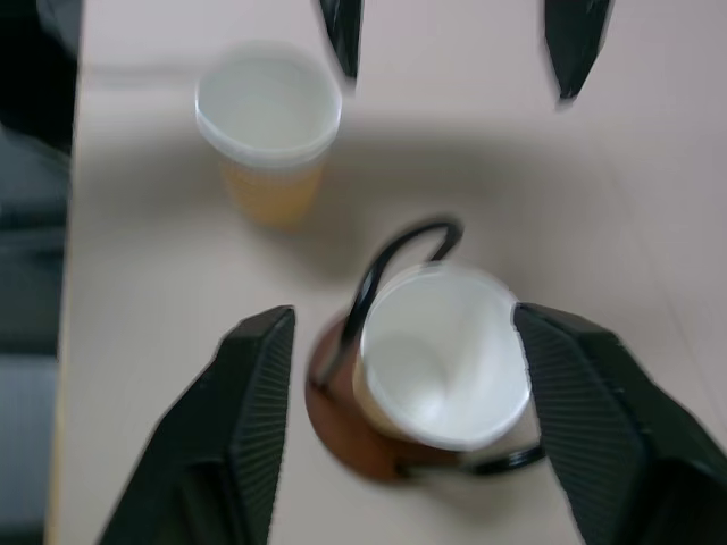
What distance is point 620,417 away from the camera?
0.064m

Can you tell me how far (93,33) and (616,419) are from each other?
1.349 ft

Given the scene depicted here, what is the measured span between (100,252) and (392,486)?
221mm

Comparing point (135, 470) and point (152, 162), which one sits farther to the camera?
point (152, 162)

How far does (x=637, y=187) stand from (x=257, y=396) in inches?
15.28

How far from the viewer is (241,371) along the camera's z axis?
72mm

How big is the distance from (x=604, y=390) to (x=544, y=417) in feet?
0.077

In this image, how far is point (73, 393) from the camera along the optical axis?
0.793ft

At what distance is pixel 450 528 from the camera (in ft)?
0.784

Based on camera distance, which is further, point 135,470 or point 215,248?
point 215,248

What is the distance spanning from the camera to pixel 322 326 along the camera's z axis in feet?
0.896

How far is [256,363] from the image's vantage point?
74 mm

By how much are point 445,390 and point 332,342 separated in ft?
0.239

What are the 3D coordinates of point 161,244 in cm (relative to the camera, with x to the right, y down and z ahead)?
(-12.2, -1.7, 28.0)

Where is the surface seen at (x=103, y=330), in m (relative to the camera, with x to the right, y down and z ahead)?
(-0.146, 0.034, 0.256)

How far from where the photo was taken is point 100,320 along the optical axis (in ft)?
0.845

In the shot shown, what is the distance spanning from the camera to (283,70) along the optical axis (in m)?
0.256

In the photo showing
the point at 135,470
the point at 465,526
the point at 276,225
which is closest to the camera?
the point at 135,470

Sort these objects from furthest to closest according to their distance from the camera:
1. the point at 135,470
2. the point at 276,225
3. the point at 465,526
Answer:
1. the point at 276,225
2. the point at 465,526
3. the point at 135,470

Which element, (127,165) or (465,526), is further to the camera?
(127,165)

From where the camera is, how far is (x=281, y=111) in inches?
10.55

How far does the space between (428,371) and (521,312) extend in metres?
0.177

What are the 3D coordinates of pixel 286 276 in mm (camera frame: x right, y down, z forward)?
(-45, 3, 283)
